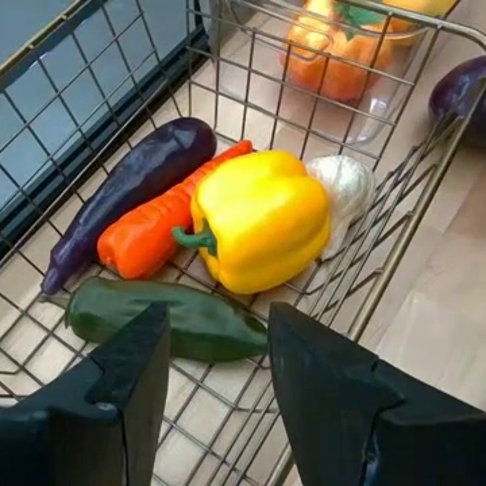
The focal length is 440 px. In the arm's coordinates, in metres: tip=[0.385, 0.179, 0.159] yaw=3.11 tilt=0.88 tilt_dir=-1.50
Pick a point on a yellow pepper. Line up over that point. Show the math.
Yellow pepper: at (265, 216)
Where the gripper would land: (235, 426)
Error right in the image: about 0.023 m
Error up in the image: about 0.095 m
Image right, in the arm's axes = (cos(yaw), sin(yaw)) = (cos(3.11), sin(3.11)) = (-1.000, 0.032)
Image up, in the arm's axes = (-sin(yaw), cos(yaw)) = (-0.032, -1.000)
Move = error right * image right + error up * image up = 0.023 * (-1.000, 0.032) + 0.095 * (-0.032, -1.000) = (-0.026, -0.094) m
Target = tip + move = (0.385, 0.179) + (-0.026, -0.094) = (0.359, 0.085) m
Distance to move = sqrt((-0.026)^2 + (-0.094)^2) = 0.098 m
Already lined up (within 0.02 m)? 0.098 >= 0.02, so no
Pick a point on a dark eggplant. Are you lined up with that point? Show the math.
Dark eggplant: at (131, 189)
Where the gripper would land: (235, 426)
Error right in the image: about -0.060 m
Error up in the image: about 0.144 m
Image right, in the arm's axes = (cos(yaw), sin(yaw)) = (cos(3.11), sin(3.11)) = (-1.000, 0.032)
Image up, in the arm's axes = (-sin(yaw), cos(yaw)) = (-0.032, -1.000)
Move = error right * image right + error up * image up = -0.060 * (-1.000, 0.032) + 0.144 * (-0.032, -1.000) = (0.055, -0.146) m
Target = tip + move = (0.385, 0.179) + (0.055, -0.146) = (0.440, 0.033) m
Distance to move = sqrt(0.055^2 + (-0.146)^2) = 0.156 m
Lined up (within 0.02 m)? 0.156 >= 0.02, so no
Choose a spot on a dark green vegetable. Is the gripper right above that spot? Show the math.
Dark green vegetable: at (201, 328)
Where the gripper would land: (235, 426)
Error right in the image: about -0.016 m
Error up in the image: about 0.050 m
Image right, in the arm's axes = (cos(yaw), sin(yaw)) = (cos(3.11), sin(3.11)) = (-1.000, 0.032)
Image up, in the arm's axes = (-sin(yaw), cos(yaw)) = (-0.032, -1.000)
Move = error right * image right + error up * image up = -0.016 * (-1.000, 0.032) + 0.050 * (-0.032, -1.000) = (0.014, -0.051) m
Target = tip + move = (0.385, 0.179) + (0.014, -0.051) = (0.399, 0.128) m
Distance to move = sqrt(0.014^2 + (-0.051)^2) = 0.053 m
Lined up (within 0.02 m)? 0.053 >= 0.02, so no
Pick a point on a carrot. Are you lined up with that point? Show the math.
Carrot: at (157, 224)
Where the gripper would land: (235, 426)
Error right in the image: about -0.042 m
Error up in the image: about 0.114 m
Image right, in the arm's axes = (cos(yaw), sin(yaw)) = (cos(3.11), sin(3.11)) = (-1.000, 0.032)
Image up, in the arm's axes = (-sin(yaw), cos(yaw)) = (-0.032, -1.000)
Move = error right * image right + error up * image up = -0.042 * (-1.000, 0.032) + 0.114 * (-0.032, -1.000) = (0.038, -0.115) m
Target = tip + move = (0.385, 0.179) + (0.038, -0.115) = (0.423, 0.064) m
Distance to move = sqrt(0.038^2 + (-0.115)^2) = 0.121 m
Lined up (within 0.02 m)? 0.121 >= 0.02, so no
